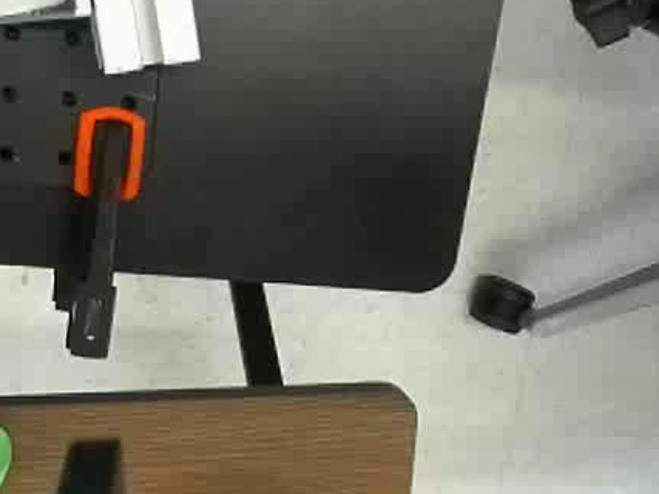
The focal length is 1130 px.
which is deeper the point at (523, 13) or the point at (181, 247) point at (523, 13)
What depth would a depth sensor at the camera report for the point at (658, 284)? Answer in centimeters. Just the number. 124.5
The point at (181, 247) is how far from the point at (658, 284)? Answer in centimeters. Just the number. 82.8
